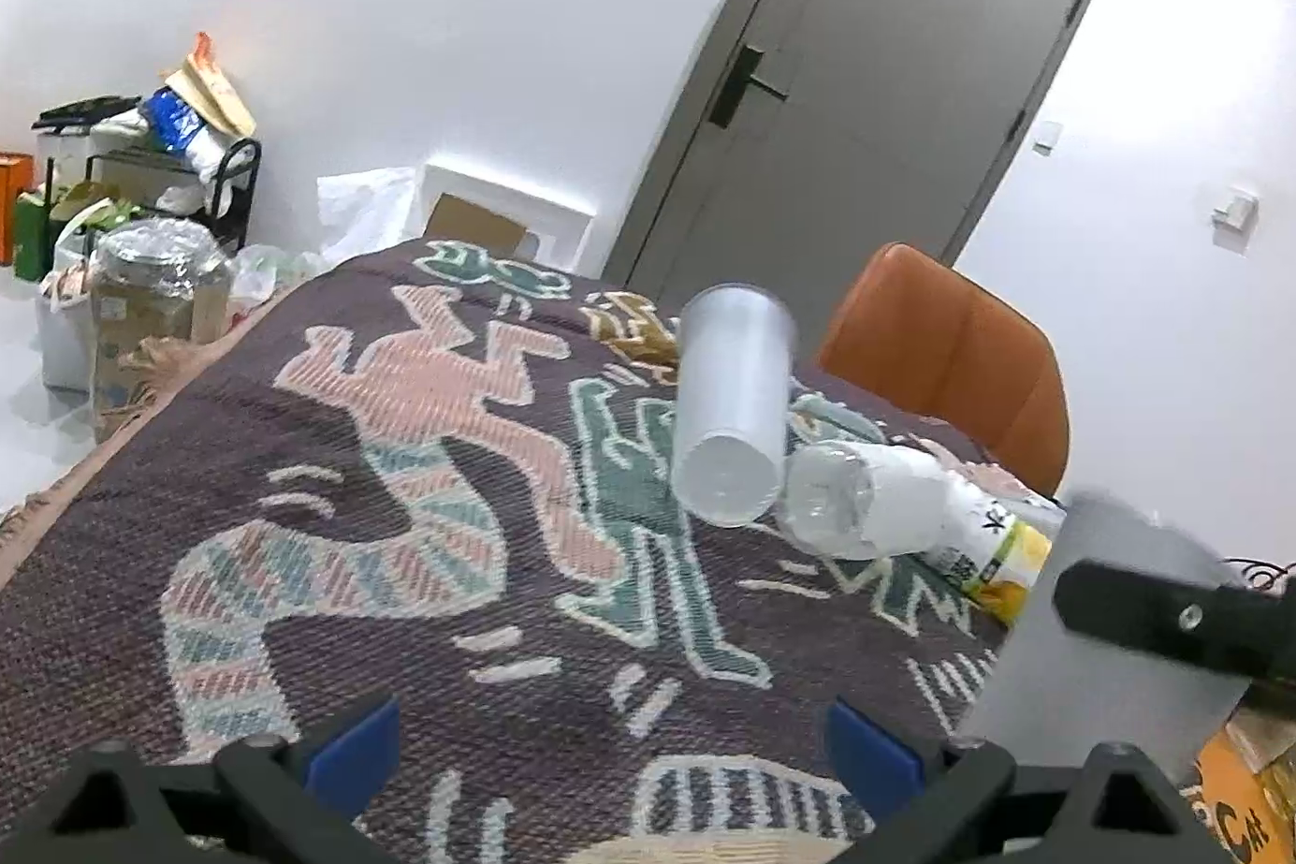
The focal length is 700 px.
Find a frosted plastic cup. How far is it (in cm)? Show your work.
Pixel: (736, 336)
Endpoints: (677, 403), (787, 408)
Size in pixels = sqrt((787 - 677)^2 + (408 - 403)^2) = 110 px
Physical size ≈ 5.8 cm
Depth = focal length * physical size / size in pixels = 700 * 5.8 / 110 = 36.9 cm
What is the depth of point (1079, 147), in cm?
119.5
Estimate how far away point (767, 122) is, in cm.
144.8
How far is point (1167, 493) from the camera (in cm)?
90.1
